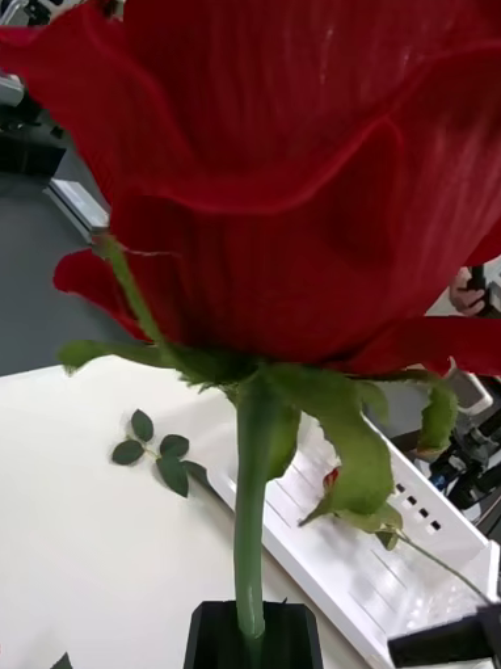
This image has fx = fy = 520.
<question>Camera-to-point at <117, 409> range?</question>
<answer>65 cm</answer>
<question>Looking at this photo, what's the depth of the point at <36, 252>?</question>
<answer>220 cm</answer>
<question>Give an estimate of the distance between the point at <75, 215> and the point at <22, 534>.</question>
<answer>230 cm</answer>
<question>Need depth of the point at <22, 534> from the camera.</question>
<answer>46 cm</answer>
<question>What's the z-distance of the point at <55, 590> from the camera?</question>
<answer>44 cm</answer>
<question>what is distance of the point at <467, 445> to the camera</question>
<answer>114 cm</answer>
